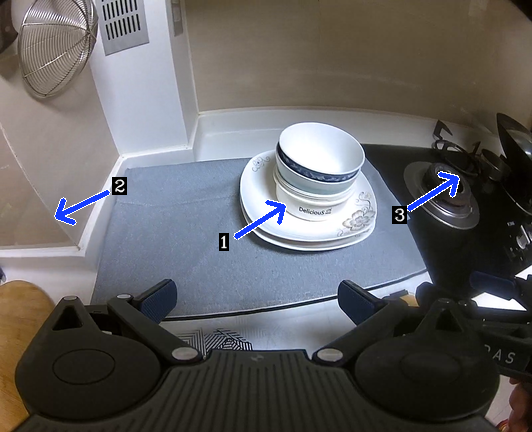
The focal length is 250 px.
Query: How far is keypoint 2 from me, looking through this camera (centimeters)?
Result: 24.7
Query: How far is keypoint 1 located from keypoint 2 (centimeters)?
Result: 32.8
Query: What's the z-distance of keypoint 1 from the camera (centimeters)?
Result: 34.8
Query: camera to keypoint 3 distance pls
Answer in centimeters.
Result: 39.2
